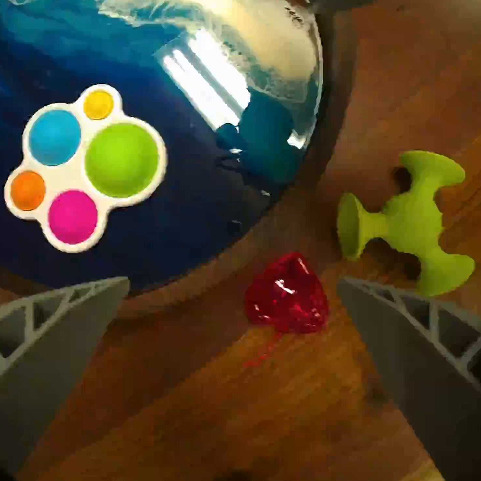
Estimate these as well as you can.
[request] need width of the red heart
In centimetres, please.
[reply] 6.0cm
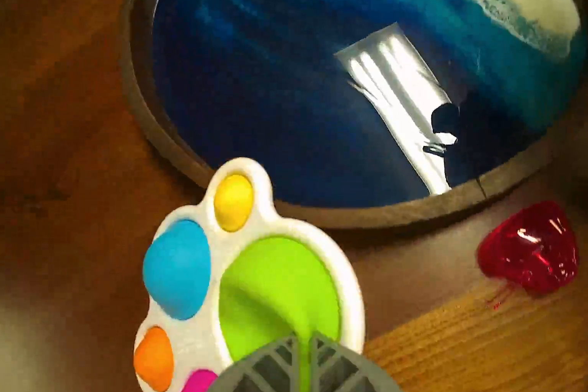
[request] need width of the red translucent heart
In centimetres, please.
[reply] 6.6cm
